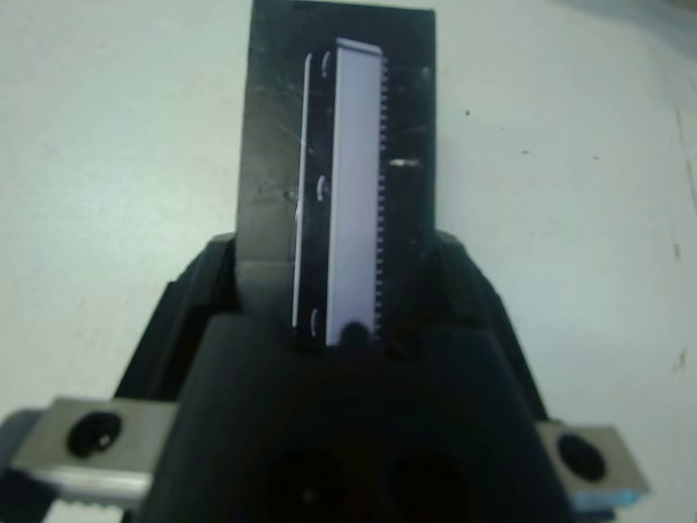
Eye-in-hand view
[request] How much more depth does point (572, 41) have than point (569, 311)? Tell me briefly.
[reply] Close to 2.2 centimeters.
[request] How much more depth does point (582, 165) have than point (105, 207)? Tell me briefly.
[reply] Close to 2.4 centimeters.
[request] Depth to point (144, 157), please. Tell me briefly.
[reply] It's about 12.7 centimeters away.
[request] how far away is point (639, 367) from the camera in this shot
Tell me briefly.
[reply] The camera is 13.4 centimeters from point (639, 367).
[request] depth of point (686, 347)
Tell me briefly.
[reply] The camera is 13.6 centimeters from point (686, 347).
